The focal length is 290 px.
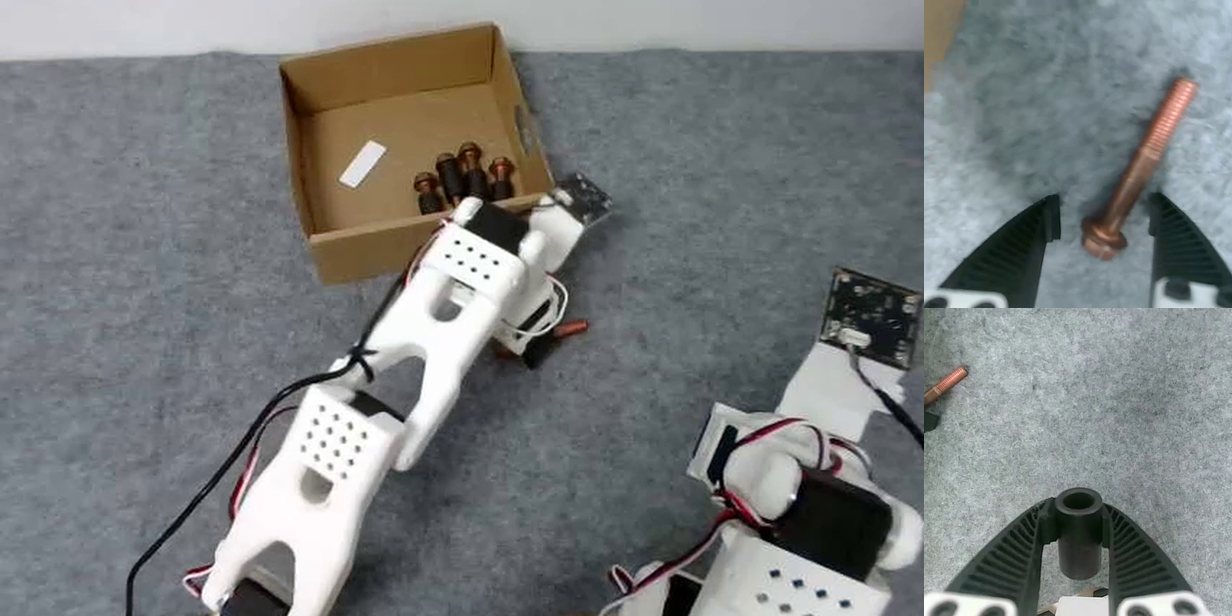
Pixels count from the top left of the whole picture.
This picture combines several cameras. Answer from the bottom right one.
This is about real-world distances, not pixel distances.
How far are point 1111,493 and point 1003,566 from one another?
16.6cm

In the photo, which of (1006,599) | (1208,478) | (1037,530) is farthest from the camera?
(1208,478)

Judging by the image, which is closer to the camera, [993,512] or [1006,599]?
[1006,599]

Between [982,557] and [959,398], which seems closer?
[982,557]

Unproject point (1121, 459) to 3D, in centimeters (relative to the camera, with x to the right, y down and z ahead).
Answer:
(3.8, -0.3, 24.9)

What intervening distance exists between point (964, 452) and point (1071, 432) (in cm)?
9.4

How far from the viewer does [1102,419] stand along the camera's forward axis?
9.87 inches

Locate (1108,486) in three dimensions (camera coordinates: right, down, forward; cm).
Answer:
(2.6, 2.1, 24.9)

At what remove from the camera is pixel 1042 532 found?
0.389 ft

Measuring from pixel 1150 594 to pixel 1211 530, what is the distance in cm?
18.8

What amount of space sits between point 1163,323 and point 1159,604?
9.53 inches

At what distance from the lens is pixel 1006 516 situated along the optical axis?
0.832 ft

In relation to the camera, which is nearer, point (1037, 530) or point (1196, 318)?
point (1037, 530)

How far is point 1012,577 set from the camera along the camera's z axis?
0.287 feet

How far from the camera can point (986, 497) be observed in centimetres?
25.5

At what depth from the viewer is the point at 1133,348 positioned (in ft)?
0.82

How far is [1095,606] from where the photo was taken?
0.21m

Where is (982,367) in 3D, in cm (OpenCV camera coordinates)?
(-8.3, -8.2, 25.8)

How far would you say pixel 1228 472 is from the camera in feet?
0.80

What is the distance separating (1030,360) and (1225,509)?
213 mm

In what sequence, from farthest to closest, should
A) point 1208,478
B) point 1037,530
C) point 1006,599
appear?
point 1208,478
point 1037,530
point 1006,599

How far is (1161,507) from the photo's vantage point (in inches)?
9.67

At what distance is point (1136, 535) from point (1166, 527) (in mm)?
150
